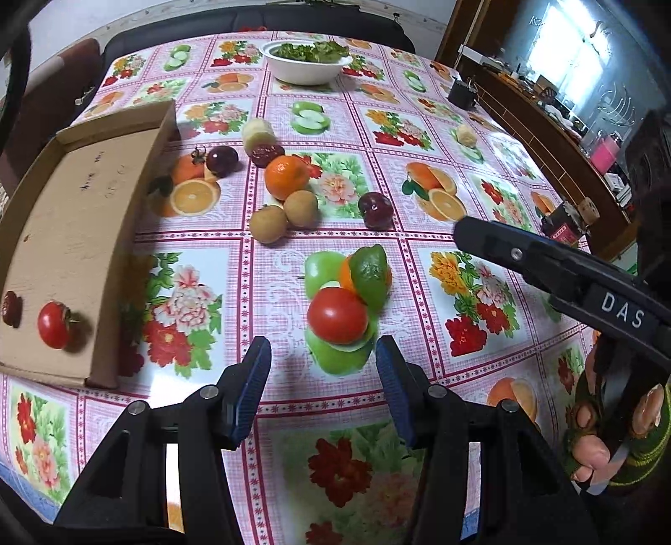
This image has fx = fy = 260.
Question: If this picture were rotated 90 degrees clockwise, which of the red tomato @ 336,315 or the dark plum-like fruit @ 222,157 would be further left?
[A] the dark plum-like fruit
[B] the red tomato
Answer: B

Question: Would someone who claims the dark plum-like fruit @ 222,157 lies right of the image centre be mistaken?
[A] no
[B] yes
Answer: B

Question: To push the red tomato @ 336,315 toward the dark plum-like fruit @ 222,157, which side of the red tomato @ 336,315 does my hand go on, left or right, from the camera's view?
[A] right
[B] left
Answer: A

